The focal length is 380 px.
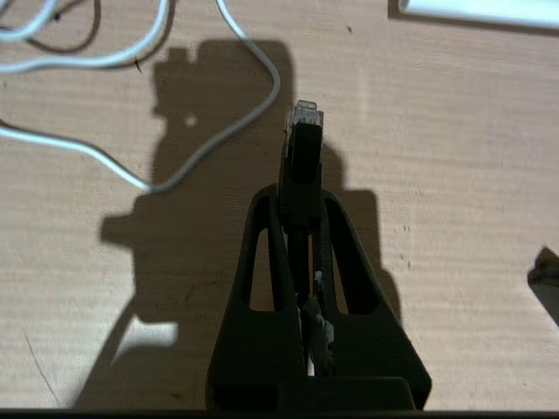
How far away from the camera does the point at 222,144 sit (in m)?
0.179

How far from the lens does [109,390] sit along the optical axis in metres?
0.159

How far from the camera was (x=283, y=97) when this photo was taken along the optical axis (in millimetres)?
186

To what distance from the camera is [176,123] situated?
0.578 feet

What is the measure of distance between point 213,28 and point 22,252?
138 mm

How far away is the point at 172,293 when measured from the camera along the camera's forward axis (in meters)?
0.167

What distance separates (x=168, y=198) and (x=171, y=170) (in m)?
0.013

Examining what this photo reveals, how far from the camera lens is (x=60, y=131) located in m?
0.168

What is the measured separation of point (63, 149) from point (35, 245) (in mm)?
45

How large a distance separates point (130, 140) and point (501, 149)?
188mm

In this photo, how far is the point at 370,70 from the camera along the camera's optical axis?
0.639ft

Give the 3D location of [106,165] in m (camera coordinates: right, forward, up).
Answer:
(-0.080, 0.171, 0.020)

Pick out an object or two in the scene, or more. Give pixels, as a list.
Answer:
- ethernet cable [301,169]

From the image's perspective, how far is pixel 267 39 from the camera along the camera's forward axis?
0.189m

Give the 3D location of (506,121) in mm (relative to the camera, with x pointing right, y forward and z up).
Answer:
(120, 206, 47)

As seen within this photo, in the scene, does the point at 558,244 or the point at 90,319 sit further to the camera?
the point at 558,244

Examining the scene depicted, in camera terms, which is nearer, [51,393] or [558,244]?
[51,393]
